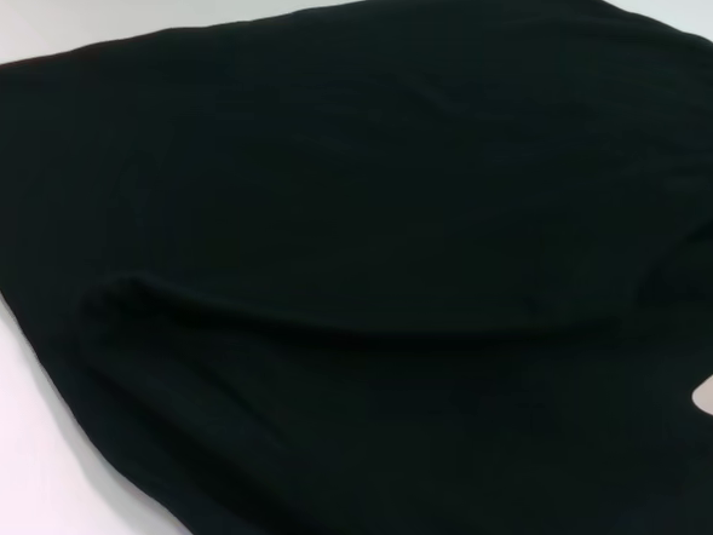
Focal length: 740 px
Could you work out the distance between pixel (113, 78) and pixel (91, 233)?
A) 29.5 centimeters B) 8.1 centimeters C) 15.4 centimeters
C

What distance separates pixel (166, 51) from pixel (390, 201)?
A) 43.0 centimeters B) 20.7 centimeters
B

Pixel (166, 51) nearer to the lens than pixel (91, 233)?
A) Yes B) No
B

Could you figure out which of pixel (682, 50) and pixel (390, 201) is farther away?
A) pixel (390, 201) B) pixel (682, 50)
B

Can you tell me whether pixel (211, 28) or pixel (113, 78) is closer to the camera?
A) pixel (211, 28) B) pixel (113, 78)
B

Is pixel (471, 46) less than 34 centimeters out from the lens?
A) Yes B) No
B

